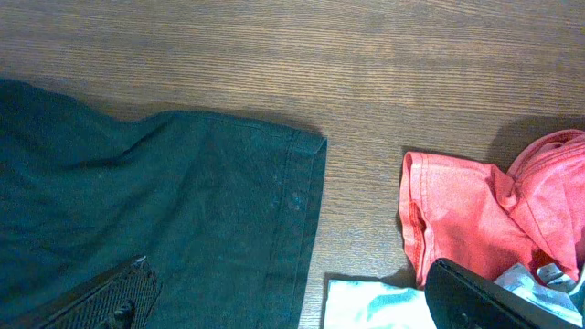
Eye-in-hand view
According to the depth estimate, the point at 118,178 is 24.5 cm from the camera.
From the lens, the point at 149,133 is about 25.1 cm away.
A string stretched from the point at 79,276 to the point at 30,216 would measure 6.4 cm.
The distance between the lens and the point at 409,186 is 26.2 cm.
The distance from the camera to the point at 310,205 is 25.6 cm.
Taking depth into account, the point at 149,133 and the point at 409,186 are 23.1 cm apart.
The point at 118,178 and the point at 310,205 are 16.2 cm apart.
